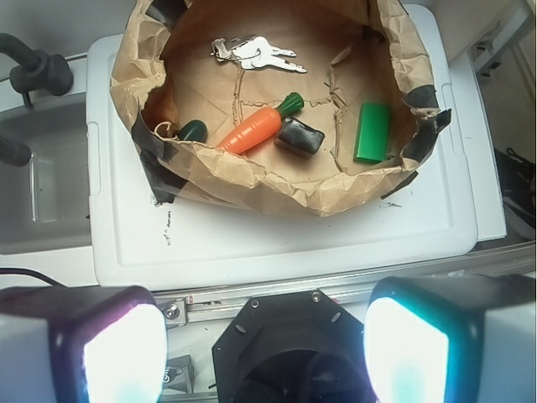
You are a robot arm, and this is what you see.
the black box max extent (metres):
0.04
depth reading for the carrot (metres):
0.28
